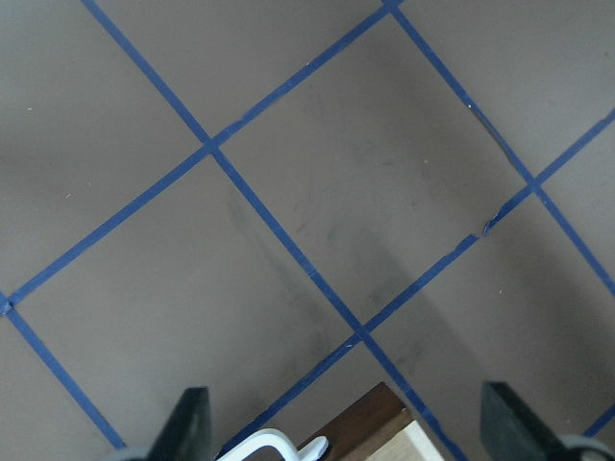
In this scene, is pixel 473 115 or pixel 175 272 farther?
pixel 473 115

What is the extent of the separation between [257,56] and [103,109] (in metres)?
0.160

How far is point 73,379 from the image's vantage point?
16.40 inches

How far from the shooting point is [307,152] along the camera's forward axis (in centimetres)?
44.8

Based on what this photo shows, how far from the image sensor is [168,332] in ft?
1.400

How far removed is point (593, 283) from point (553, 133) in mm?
166

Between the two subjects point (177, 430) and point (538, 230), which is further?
point (538, 230)

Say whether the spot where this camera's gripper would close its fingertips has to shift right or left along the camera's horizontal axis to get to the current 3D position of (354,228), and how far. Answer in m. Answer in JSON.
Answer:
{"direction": "right", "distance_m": 0.031}

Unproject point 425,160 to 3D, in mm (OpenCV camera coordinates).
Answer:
(116, -69, 459)

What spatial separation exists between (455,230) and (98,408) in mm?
391

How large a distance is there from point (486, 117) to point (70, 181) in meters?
0.424

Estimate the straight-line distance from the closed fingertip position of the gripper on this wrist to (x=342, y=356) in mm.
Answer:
291

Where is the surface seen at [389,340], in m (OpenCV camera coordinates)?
(0.077, 0.114, 0.447)

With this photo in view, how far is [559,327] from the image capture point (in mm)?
465

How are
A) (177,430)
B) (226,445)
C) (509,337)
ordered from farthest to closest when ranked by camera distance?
(509,337) > (226,445) > (177,430)

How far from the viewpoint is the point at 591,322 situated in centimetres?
46.8

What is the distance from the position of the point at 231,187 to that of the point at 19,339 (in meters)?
0.243

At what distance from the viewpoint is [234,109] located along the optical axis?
443 mm

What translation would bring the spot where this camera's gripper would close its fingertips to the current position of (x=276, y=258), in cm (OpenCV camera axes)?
(-4.7, -2.9, 28.0)

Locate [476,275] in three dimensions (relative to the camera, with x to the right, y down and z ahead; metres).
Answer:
(0.169, 0.049, 0.459)

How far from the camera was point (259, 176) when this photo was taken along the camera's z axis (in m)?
0.442

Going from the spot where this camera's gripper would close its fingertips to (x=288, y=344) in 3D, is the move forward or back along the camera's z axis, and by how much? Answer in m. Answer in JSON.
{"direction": "forward", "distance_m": 0.278}

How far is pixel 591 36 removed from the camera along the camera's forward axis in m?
0.484

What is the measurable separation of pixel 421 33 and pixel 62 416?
20.43 inches

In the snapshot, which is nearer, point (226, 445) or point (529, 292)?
point (226, 445)

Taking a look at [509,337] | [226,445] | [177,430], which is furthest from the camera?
[509,337]

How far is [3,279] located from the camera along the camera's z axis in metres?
0.415
